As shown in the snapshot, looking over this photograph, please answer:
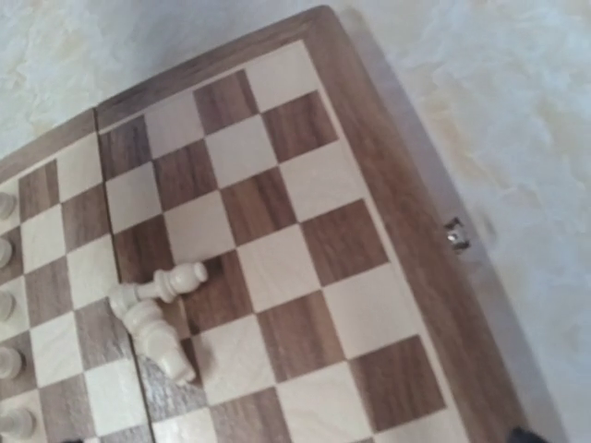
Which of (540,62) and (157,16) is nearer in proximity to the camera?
(540,62)

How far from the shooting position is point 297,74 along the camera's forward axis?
0.228 meters

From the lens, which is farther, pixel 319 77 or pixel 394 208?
pixel 319 77

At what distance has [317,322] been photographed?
18.6cm

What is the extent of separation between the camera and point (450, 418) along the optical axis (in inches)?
6.39

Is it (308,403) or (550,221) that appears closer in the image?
(308,403)

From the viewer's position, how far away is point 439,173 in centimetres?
22.0

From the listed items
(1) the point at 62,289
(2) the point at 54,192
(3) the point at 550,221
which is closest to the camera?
(3) the point at 550,221

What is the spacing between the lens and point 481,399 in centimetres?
16.2

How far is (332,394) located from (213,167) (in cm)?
11.6

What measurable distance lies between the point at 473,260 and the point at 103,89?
0.816 feet

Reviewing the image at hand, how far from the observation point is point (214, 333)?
0.638ft

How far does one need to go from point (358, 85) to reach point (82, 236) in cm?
15.6

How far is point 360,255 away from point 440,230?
3.4cm

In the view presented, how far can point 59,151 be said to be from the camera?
0.251m

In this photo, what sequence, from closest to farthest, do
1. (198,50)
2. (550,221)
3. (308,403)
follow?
(308,403), (550,221), (198,50)

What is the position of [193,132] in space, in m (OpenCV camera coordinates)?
(-0.049, -0.045, 0.231)

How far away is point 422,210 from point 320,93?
76 millimetres

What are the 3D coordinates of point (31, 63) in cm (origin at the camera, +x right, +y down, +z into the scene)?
(-20.1, -12.3, 32.7)

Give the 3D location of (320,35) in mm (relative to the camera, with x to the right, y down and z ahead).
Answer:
(15, -96, 233)

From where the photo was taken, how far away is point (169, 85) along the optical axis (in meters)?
0.246

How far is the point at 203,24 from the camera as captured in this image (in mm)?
291

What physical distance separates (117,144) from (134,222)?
0.049 metres
